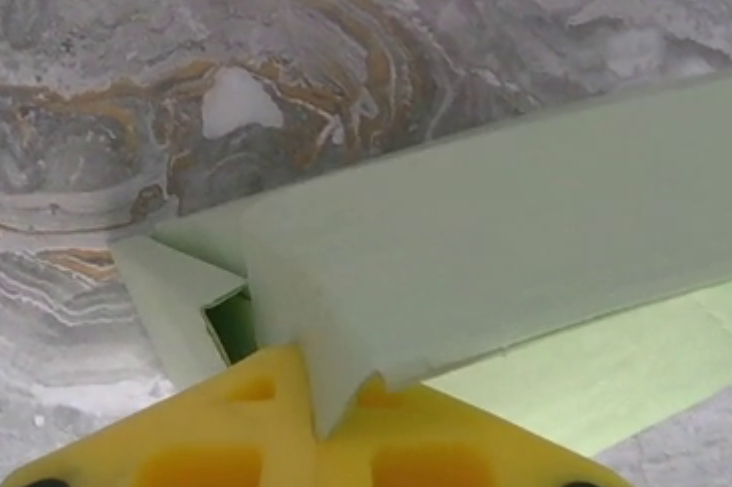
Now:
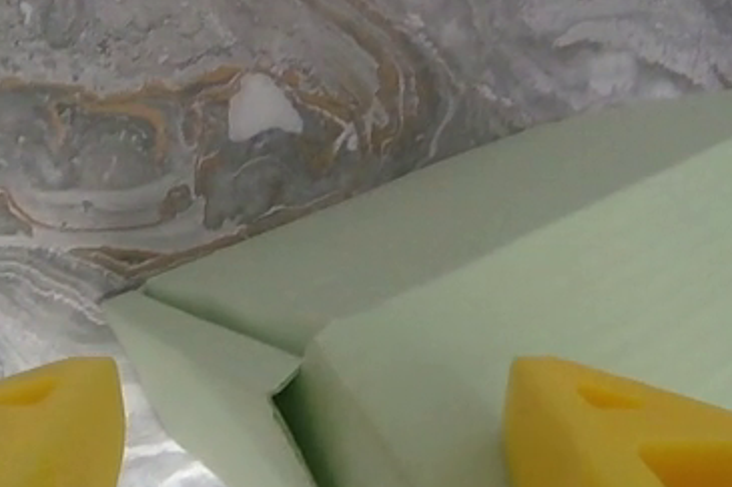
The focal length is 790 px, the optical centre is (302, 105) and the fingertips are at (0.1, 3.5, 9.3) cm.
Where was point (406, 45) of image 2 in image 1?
[398, 30]
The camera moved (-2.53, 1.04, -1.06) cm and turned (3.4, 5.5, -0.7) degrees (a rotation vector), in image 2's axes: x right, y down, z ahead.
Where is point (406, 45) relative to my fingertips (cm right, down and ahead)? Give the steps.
Same point in image 1: (398, 30)
Lens distortion: small
Without the rotation = (398, 30) rotated by (-3.4, -5.5, 0.7) degrees = (322, 78)
Disparity in x = 322 - 406 = -84 px
Pixels from centre = 322 - 302 = 20 px
Depth = (focal length × move right - pixels from centre × move ahead) / disparity = (790 × (-2.53) - 20 × (-1.06)) / (-84) = (-1998.7 - (-21.2)) / (-84) = -1977.5 / (-84) = 23.5 cm
Right of the camera = (x - centre x) × depth / focal length = (406 - 302) × 23.5 / 790 = 3.1 cm
Down from the camera = (y - centre y) × depth / focal length = (45 - 105) × 23.5 / 790 = -1.8 cm
From the fingertips = (right, down, depth) - fingertips = (3.1, -1.8, 23.5) - (0.1, 3.5, 9.3) = (3.0, -5.3, 14.2) cm
Between the fingers? no
